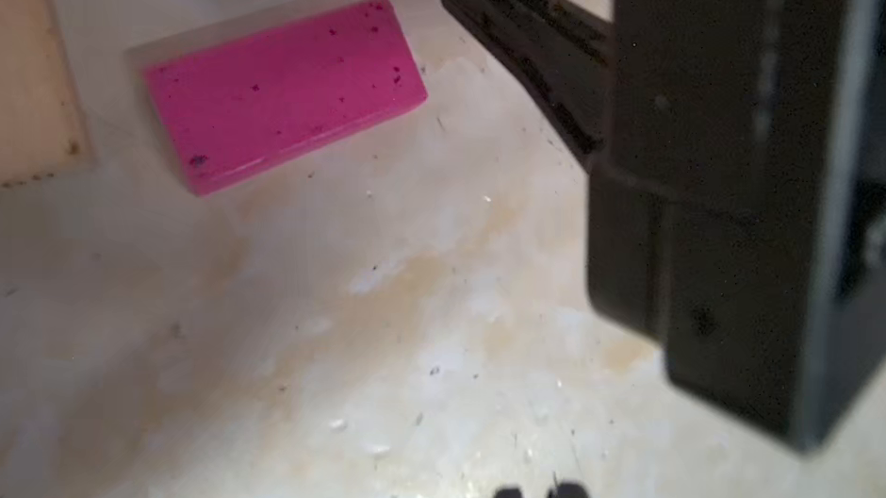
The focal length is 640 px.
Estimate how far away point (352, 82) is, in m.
0.16
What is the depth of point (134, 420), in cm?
14.4
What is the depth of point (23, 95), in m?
0.13
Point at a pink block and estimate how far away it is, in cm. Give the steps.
Pixel: (276, 92)
Edge pixels: (170, 134), (404, 38)
Span in pixels = √((404 - 170)² + (134 - 38)²) = 253 px
Physical span ≈ 5.9 cm
Distance = focal length × physical span / span in pixels = 640 × 5.9 / 253 = 14.9 cm
